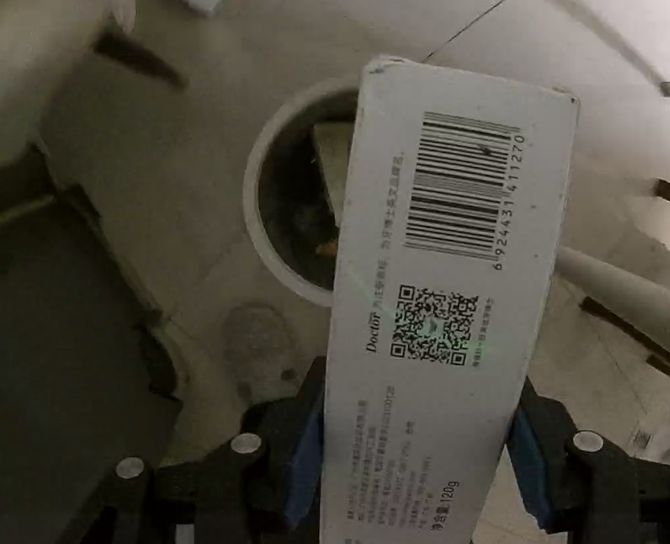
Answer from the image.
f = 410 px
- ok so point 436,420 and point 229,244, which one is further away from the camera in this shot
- point 229,244
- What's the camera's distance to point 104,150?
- 60.7cm
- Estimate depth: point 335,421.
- 9.8cm
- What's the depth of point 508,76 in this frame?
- 62.2cm
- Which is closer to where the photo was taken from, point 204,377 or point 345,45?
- point 345,45
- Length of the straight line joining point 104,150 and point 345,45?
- 44.9cm
